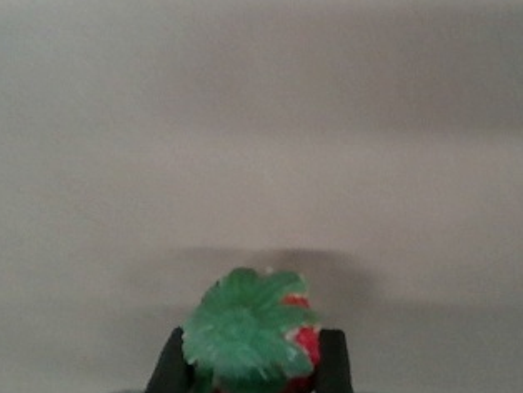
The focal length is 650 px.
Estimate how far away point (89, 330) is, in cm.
17.2
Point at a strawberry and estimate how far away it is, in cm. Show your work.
Position in the image: (254, 352)
Opposite edges: (182, 343), (318, 343)
Span in the image = 318 - 182 = 136 px
Real span ≈ 3.0 cm
Distance = focal length · real span / span in the image = 650 · 3.0 / 136 = 14.3 cm
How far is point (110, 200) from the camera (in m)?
0.161
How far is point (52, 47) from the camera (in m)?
0.151
